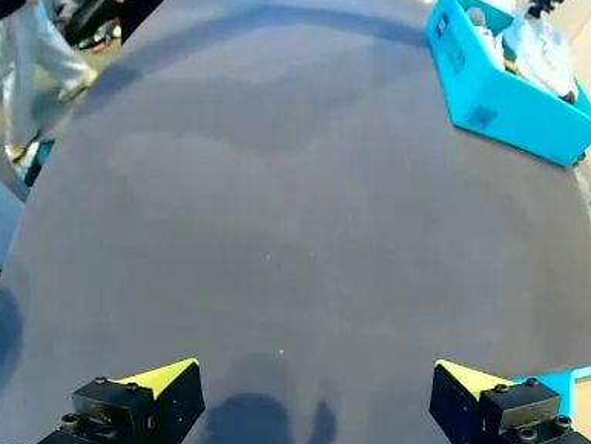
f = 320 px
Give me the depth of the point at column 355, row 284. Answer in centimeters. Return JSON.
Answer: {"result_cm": 34.9}
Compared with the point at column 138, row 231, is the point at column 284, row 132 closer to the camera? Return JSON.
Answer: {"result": false}
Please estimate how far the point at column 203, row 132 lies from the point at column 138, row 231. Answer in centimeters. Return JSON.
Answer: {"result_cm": 16.3}
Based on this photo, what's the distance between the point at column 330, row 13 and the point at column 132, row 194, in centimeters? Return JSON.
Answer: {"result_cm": 58.3}
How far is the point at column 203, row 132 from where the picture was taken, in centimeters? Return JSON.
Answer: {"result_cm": 42.8}
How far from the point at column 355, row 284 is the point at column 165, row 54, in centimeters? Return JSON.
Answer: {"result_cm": 52.2}
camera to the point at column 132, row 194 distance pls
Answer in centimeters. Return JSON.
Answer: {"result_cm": 37.6}
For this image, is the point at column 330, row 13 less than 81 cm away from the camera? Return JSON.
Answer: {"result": true}
